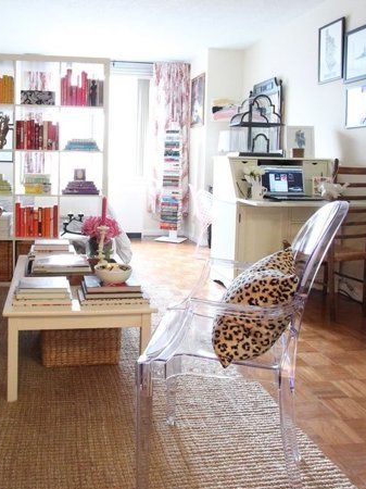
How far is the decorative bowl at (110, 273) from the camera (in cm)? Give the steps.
Edges: (94, 271), (131, 271)
True span ≈ 16.3 cm
Apparent span = 131 - 94 = 37 px
Focal length ≈ 530 px
Distance from the camera = focal length × true span / apparent span = 530 × 16.3 / 37 = 233.5 cm
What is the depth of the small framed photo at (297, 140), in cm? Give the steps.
Edges: (298, 125), (298, 158)
True span ≈ 28.6 cm
Apparent span = 158 - 125 = 33 px
Distance from the camera = focal length × true span / apparent span = 530 × 28.6 / 33 = 459.3 cm
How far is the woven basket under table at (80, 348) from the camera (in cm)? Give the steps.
Edges: (39, 348), (120, 346)
True span ≈ 39.5 cm
Apparent span = √((120 - 39)² + (348 - 346)²) = 81 px
Distance from the camera = focal length × true span / apparent span = 530 × 39.5 / 81 = 258.5 cm
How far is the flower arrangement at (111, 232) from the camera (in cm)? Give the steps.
Edges: (81, 230), (120, 229)
True span ≈ 21.7 cm
Apparent span = √((120 - 81)² + (230 - 229)²) = 39 px
Distance from the camera = focal length × true span / apparent span = 530 × 21.7 / 39 = 294.9 cm
